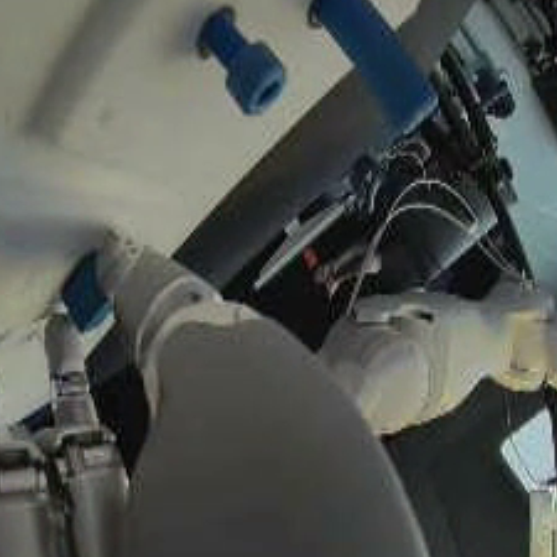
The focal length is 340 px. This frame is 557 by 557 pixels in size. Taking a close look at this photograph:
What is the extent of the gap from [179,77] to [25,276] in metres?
0.068

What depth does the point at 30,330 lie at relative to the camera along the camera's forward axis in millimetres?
128

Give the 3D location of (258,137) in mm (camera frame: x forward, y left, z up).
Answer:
(181, 8, 61)

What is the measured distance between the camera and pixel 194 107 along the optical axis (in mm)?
105

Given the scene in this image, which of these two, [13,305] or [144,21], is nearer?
[144,21]

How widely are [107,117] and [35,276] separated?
53 mm

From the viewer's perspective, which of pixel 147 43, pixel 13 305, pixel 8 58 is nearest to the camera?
pixel 8 58

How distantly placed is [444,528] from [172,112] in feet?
7.737

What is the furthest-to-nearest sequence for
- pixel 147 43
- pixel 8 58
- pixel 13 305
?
pixel 13 305
pixel 147 43
pixel 8 58

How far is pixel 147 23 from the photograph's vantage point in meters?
0.063

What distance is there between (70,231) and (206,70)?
59 millimetres

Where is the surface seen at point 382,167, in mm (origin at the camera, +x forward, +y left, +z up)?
(1362, -425, 361)

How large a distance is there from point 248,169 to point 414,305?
0.216m

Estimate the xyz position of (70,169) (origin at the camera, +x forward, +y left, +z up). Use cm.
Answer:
(8.2, 5.5, 2.8)

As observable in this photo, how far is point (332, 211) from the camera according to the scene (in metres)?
1.613

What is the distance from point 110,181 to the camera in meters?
0.100

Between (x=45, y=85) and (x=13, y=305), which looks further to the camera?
(x=13, y=305)

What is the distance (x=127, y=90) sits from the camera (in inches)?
2.86

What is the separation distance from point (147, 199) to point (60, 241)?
0.044 metres

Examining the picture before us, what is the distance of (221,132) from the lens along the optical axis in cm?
13.8

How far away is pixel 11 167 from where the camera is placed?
0.204 ft

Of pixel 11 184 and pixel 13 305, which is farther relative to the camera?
pixel 13 305

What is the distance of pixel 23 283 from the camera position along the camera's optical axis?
8.6cm
